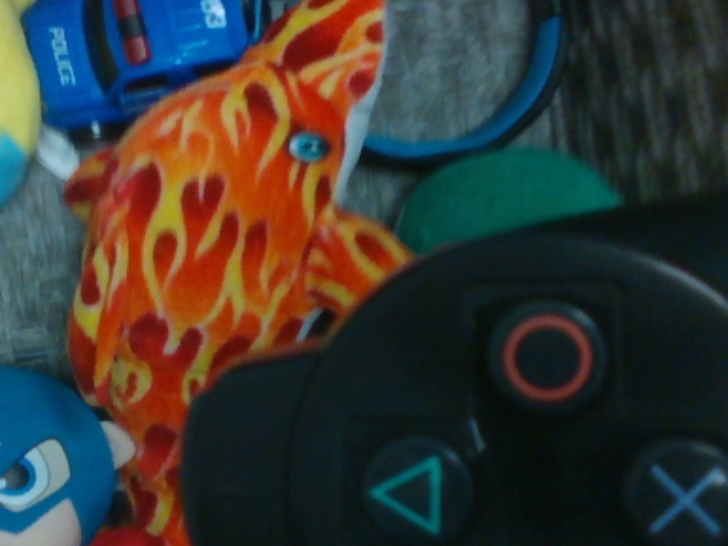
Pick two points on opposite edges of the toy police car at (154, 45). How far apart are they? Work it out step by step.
Real size ≈ 9.1 cm
Edges: (39, 70), (246, 26)
Size in pixels = sqrt((246 - 39)^2 + (70 - 26)^2) = 212 px
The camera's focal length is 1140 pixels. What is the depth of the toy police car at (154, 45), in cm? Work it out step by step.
Depth = focal length * real size / size in pixels = 1140 * 9.1 / 212 = 48.9 cm
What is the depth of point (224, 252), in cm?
45.5
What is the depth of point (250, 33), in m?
0.496
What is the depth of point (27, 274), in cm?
52.1
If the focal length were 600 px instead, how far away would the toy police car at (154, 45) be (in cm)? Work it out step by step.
Depth = focal length * real size / size in pixels = 600 * 9.1 / 212 = 25.8 cm
